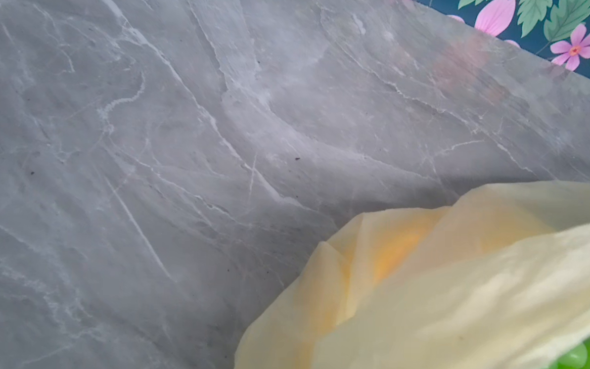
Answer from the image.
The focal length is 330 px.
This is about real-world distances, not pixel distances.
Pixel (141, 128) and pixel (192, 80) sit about 2 inches from each other.
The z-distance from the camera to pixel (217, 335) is 6 inches.
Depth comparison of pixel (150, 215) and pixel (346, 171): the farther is pixel (346, 171).
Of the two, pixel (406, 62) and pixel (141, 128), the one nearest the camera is pixel (141, 128).
